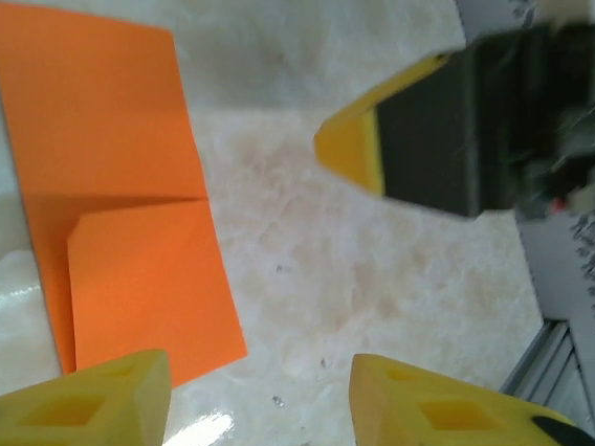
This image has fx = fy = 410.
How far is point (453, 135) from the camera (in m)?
0.130
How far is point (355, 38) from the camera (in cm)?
37.1
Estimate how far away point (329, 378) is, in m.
0.278
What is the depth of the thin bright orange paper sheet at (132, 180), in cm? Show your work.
Actual size: about 9.4 cm
Endpoints: (25, 206), (200, 165)
Size in pixels = sqrt((200 - 25)^2 + (206 - 165)^2) = 180 px
Distance = focal length * actual size / size in pixels = 410 * 9.4 / 180 = 21.4 cm
